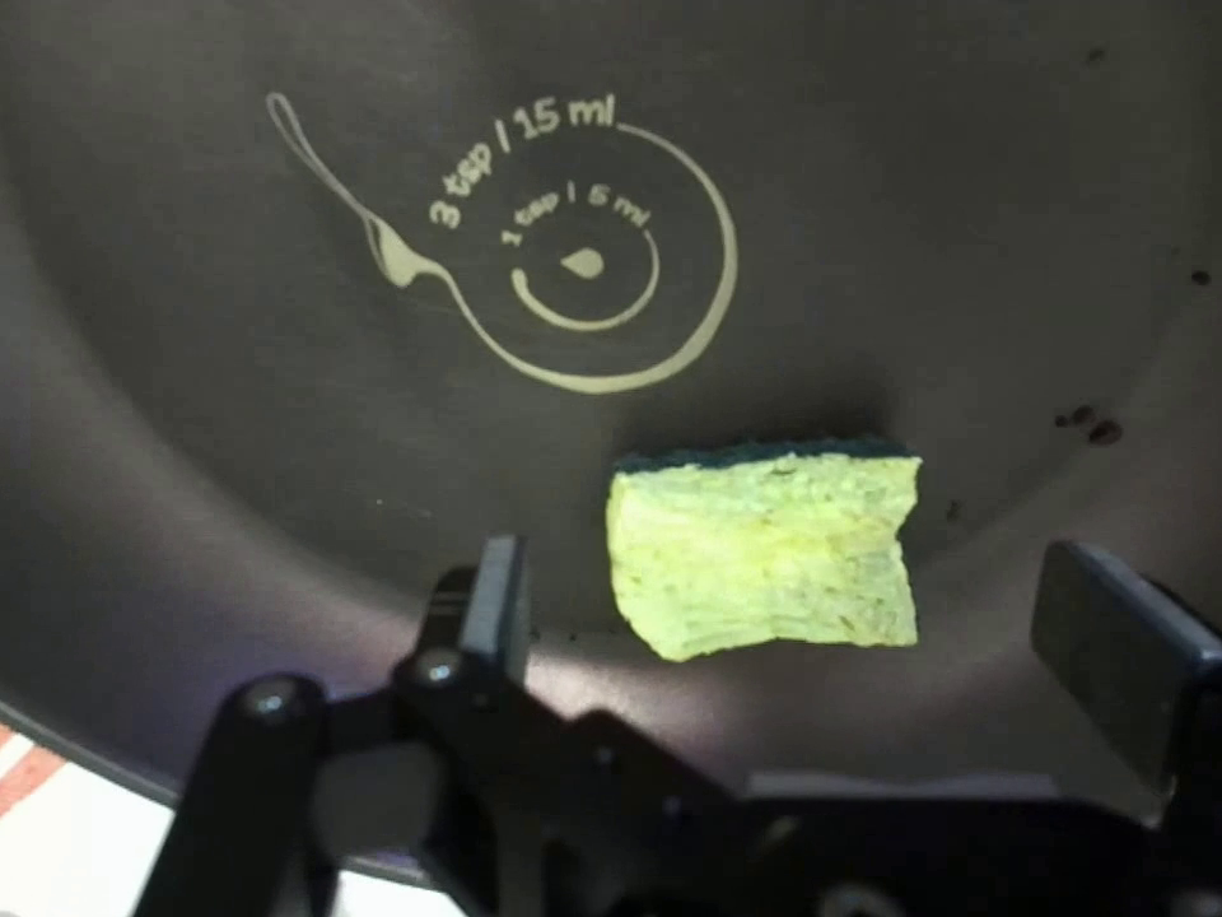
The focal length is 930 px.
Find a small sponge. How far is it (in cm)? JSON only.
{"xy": [750, 526], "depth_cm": 19.1}
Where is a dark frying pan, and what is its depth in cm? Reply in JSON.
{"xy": [190, 386], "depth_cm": 21.0}
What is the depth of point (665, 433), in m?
0.203
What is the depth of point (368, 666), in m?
0.243
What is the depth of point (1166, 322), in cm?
17.4
